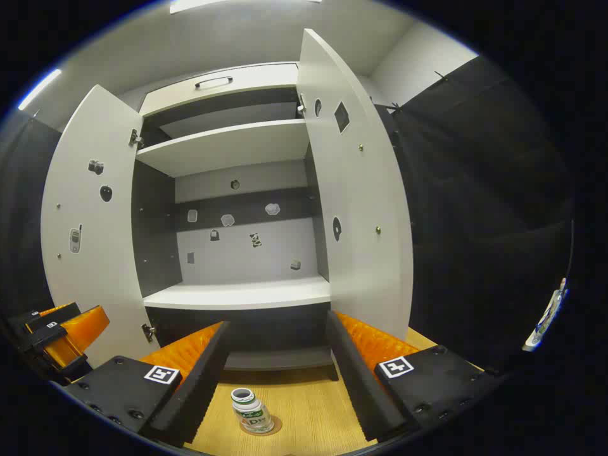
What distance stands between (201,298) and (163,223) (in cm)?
32.1

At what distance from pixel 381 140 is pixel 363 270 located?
0.566 ft

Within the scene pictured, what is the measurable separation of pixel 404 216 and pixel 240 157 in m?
0.542

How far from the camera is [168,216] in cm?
58.4

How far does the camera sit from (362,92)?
0.576ft

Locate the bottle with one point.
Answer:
[252, 410]

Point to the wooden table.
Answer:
[309,411]

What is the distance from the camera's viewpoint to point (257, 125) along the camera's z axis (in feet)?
1.280

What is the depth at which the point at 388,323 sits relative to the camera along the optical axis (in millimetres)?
178

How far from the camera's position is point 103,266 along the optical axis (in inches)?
9.78

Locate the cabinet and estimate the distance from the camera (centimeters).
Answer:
(246, 294), 47.2 centimeters

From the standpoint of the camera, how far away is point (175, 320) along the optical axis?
1.662 ft

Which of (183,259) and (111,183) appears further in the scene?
(183,259)

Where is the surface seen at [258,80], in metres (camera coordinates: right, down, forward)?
(-0.101, -0.459, 0.400)

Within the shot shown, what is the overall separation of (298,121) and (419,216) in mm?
854

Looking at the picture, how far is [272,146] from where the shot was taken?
0.524 meters

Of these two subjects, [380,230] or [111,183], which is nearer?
[380,230]

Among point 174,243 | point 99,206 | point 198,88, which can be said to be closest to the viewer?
point 99,206

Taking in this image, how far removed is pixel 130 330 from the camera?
28.0 cm

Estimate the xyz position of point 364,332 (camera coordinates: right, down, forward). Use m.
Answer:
(0.042, 0.075, 0.111)
